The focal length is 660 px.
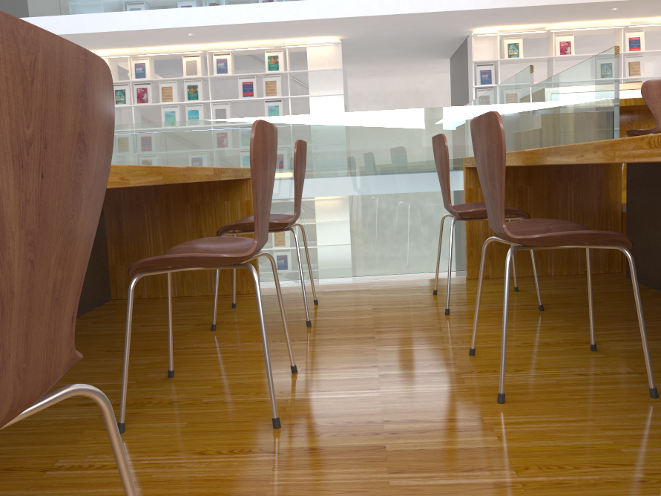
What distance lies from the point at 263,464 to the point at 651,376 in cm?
94

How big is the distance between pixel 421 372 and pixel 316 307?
1019 millimetres

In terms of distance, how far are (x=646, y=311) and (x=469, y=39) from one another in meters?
7.28

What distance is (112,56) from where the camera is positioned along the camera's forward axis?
8912 millimetres

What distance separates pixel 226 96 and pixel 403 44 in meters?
3.31

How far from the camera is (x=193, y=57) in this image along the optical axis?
29.5ft

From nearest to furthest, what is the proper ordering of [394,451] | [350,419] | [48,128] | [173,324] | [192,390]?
[48,128], [394,451], [350,419], [192,390], [173,324]

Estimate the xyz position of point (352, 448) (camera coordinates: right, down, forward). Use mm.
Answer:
(45, 414, 1359)

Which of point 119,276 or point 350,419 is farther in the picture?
point 119,276

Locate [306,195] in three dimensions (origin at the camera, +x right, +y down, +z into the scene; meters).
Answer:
(-0.12, -0.26, 3.27)

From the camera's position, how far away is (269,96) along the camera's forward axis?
29.4 feet

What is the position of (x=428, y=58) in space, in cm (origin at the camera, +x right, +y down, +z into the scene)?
(161, -312, 1084)

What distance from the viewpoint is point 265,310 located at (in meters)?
2.80

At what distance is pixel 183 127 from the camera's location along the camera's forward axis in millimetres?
7995

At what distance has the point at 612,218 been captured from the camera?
10.6ft

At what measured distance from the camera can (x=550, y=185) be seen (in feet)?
10.6

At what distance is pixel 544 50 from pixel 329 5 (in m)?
4.57

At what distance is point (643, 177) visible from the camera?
2.88 m

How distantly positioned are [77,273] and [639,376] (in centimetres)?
154

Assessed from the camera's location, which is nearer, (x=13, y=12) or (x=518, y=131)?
(x=518, y=131)

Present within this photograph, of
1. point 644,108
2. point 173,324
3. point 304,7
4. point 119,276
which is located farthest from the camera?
point 304,7

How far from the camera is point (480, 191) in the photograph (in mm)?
3238
